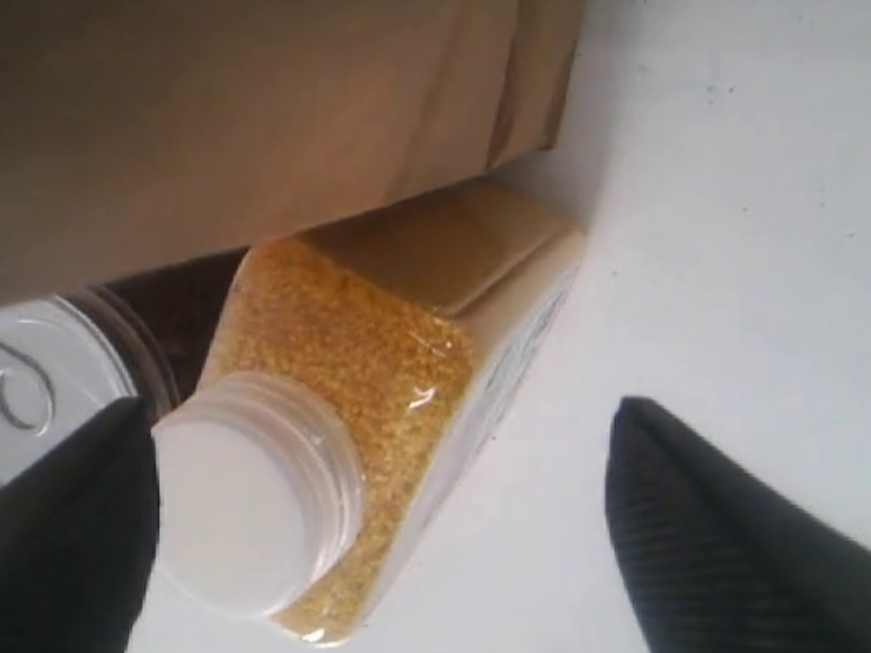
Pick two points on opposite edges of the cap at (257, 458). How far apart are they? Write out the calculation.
Actual span ~ 4.2 cm
Endpoints: (254, 372), (264, 619)
Apparent span = sqrt((264 - 254)**2 + (619 - 372)**2) = 247 px
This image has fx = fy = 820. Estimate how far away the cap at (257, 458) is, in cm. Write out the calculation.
Depth = focal length * actual span / apparent span = 820 * 4.2 / 247 = 13.9 cm
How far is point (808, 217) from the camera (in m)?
0.240
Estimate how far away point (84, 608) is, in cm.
9.4
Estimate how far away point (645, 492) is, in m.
0.104
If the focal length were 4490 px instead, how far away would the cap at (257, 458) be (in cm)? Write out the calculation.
Depth = focal length * actual span / apparent span = 4490 * 4.2 / 247 = 76.3 cm
